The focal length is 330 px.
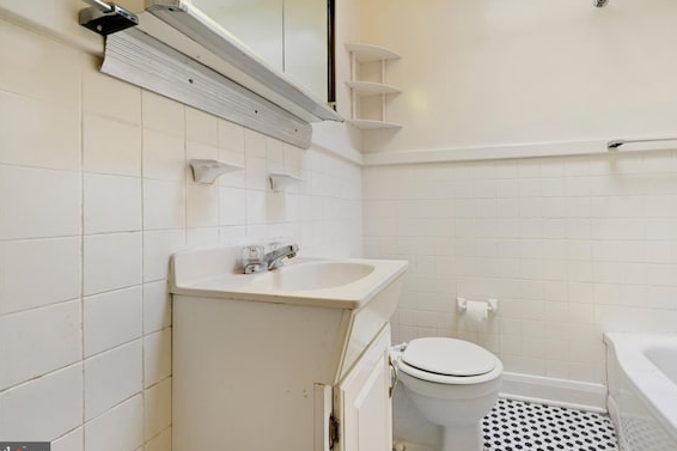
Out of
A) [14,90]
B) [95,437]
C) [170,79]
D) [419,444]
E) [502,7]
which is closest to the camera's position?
[14,90]

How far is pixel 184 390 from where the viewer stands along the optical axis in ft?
2.66

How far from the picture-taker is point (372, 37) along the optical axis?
7.06ft

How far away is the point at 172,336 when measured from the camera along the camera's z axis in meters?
0.82

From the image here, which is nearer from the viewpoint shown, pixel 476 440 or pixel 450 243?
pixel 476 440

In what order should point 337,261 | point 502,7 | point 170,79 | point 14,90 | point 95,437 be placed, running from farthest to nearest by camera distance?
point 502,7 → point 337,261 → point 170,79 → point 95,437 → point 14,90

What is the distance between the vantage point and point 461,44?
195 centimetres

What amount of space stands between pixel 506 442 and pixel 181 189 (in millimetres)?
1753

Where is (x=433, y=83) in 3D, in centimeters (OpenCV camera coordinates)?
(59, -89, 202)

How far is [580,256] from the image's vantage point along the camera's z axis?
1.78m

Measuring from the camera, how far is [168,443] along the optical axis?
822 mm

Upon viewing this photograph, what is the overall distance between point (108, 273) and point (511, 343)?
1985 mm

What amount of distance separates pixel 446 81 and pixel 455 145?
396 millimetres

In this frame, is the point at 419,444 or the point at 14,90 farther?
the point at 419,444

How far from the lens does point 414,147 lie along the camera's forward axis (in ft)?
6.83

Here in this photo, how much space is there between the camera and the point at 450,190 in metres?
2.00

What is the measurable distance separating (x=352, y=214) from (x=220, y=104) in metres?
1.20

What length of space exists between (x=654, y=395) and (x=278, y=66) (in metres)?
1.77

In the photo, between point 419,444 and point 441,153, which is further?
point 441,153

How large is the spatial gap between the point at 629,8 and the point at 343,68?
1.55m

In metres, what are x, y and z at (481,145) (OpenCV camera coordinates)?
(0.85, -0.48, 1.93)

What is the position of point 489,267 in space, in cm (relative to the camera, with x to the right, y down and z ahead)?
(89, 24, 194)

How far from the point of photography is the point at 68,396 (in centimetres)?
63
